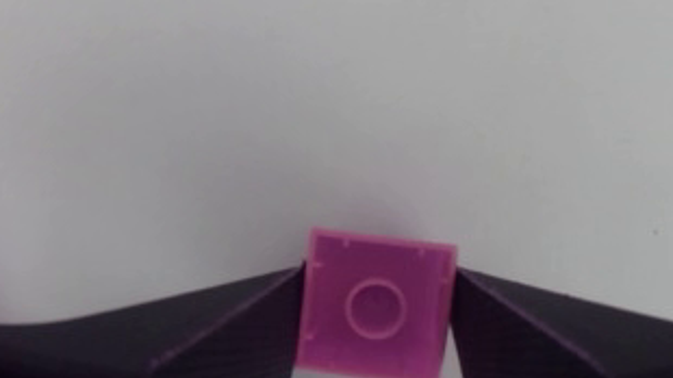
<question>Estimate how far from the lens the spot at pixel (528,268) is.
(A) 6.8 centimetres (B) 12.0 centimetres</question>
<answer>(B) 12.0 centimetres</answer>
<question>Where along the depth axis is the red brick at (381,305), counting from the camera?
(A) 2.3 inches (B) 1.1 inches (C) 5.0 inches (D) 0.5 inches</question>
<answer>(C) 5.0 inches</answer>
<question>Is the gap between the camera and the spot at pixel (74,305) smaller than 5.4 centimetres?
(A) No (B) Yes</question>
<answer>(A) No</answer>
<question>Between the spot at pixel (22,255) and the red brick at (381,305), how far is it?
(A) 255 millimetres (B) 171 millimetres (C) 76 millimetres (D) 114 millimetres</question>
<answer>(D) 114 millimetres</answer>
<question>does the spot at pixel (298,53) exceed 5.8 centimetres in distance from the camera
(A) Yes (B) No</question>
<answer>(A) Yes</answer>
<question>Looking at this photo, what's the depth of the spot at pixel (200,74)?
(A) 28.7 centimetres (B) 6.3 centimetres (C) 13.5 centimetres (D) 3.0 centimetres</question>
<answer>(C) 13.5 centimetres</answer>
